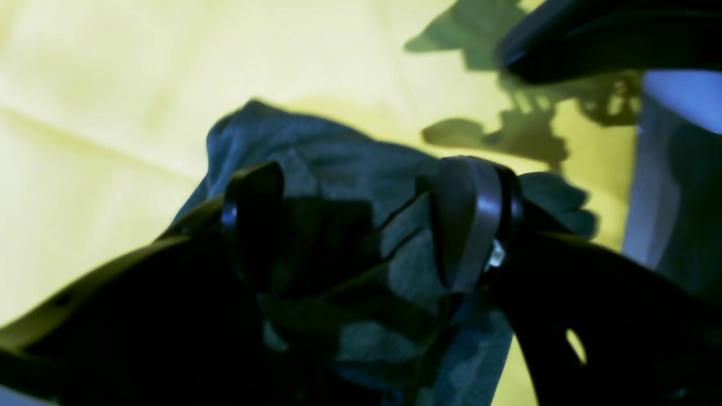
Operator: Can you tell how far the point at (388, 52) is from the camera in cm?
Robot: Approx. 23.1 cm
Operator: Say which is nearer to the lens: the point at (291, 32) or the point at (123, 188).
Robot: The point at (123, 188)
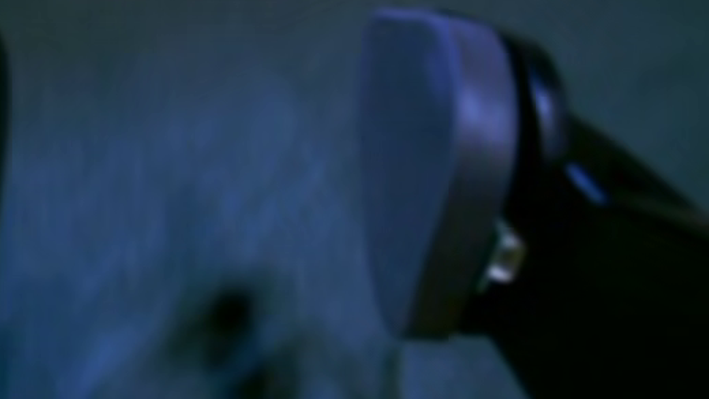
Operator: Can you tell how far the point at (168, 105) is from the camera in cm?
Robot: Approx. 31.1 cm
Operator: Say which is nearer to the lens: the point at (685, 97) or the point at (359, 365).
Robot: The point at (359, 365)
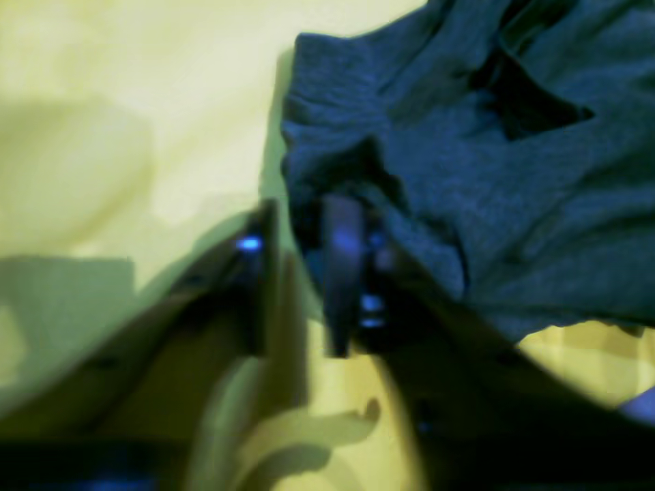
Operator: Can you tell how far the point at (280, 123) is from the camera in cm?
Robot: Approx. 13.9 cm
Operator: Say which is nearer to the lens: the point at (302, 432) or the point at (598, 363).
Robot: The point at (302, 432)
